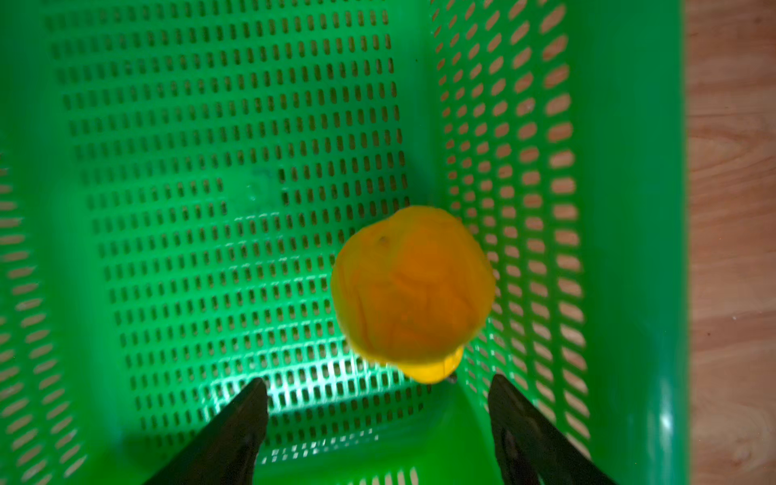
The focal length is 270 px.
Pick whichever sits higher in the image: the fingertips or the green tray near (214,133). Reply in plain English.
The green tray near (214,133) is higher in the image.

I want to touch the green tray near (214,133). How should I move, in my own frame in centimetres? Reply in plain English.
To land the fingertips on the green tray near (214,133), translate the gripper 8.7 cm left, 6.9 cm up and 8.5 cm forward.

